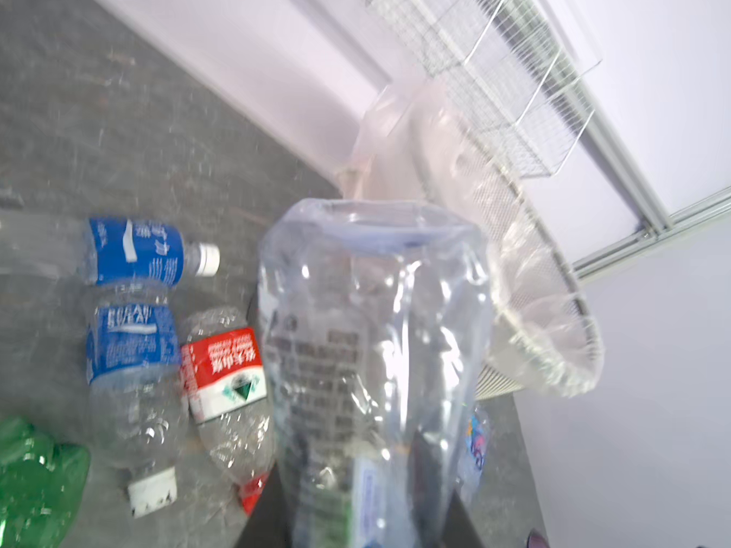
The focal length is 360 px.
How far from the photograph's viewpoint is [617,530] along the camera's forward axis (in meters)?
0.682

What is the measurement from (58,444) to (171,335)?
0.307 feet

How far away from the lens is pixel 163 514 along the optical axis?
29.6 centimetres

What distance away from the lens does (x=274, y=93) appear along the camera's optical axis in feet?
1.977

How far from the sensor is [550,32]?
1.705 feet

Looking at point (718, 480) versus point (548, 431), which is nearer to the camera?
point (718, 480)

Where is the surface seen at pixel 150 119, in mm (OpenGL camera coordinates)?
(-275, 185, -444)

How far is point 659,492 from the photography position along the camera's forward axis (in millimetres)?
664

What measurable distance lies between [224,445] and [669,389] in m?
0.781

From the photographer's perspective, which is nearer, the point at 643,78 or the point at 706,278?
the point at 643,78

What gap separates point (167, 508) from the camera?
0.299 m

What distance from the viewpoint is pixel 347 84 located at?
597 mm

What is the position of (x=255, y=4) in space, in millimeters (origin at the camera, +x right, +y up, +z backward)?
(-162, 371, -507)

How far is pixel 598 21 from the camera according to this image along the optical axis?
0.519 meters

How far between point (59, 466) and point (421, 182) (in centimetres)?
28.6

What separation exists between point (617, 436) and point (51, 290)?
35.49 inches

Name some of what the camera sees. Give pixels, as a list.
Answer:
- large clear crumpled bottle (374,335)

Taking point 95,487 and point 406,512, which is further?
point 95,487
